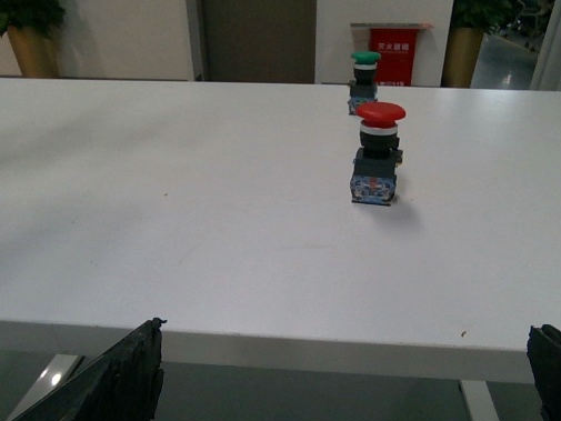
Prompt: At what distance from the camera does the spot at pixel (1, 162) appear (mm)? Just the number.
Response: 471

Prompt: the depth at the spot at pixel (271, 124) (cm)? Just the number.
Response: 57.0

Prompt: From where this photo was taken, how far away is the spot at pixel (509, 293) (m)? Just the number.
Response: 0.266

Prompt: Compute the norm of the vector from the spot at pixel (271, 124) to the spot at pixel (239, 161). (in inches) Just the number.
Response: 5.0

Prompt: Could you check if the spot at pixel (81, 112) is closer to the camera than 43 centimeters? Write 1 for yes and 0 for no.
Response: 0

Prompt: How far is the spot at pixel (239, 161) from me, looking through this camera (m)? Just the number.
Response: 0.462

